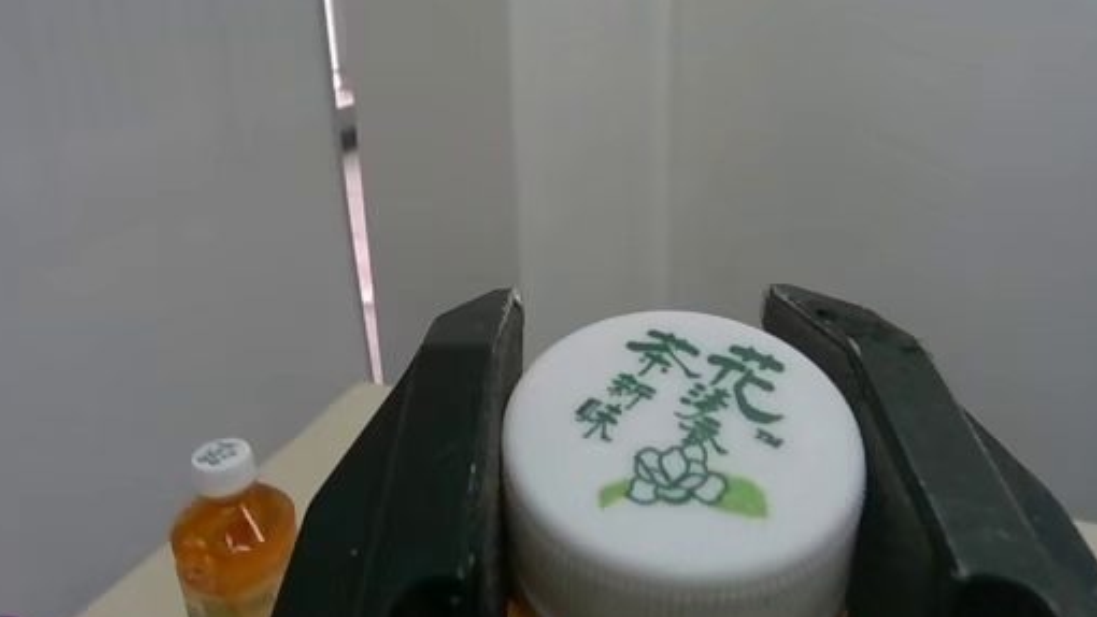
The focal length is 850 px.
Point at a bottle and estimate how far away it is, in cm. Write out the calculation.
Location: (687, 463)
Edge pixels: (508, 529), (855, 529)
Span in the image = 855 − 508 = 347 px
Physical span ≈ 2.7 cm
Depth = focal length × physical span ÷ span in the image = 850 × 2.7 ÷ 347 = 6.6 cm
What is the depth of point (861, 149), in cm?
82.4
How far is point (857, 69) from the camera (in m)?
0.806
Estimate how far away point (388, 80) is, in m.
0.809
